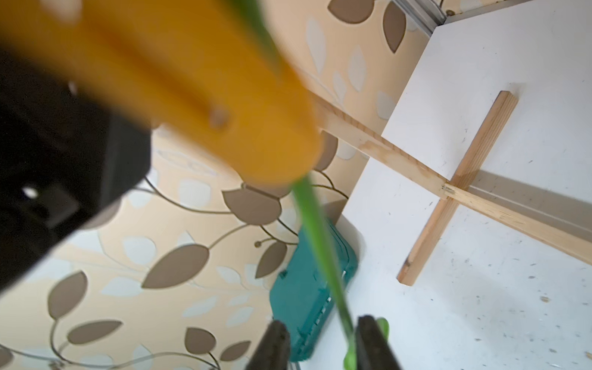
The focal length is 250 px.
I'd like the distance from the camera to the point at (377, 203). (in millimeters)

roughly 468 mm

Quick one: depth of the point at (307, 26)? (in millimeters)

roughly 480 mm

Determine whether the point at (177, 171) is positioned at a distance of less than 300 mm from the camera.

no

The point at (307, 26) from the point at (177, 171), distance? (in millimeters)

roughly 358 mm

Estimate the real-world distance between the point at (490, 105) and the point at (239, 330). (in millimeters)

roughly 718 mm

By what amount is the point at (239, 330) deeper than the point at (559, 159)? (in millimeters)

roughly 441 mm

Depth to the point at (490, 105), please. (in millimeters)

roughly 325 mm

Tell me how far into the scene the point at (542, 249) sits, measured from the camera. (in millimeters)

roughly 227 mm

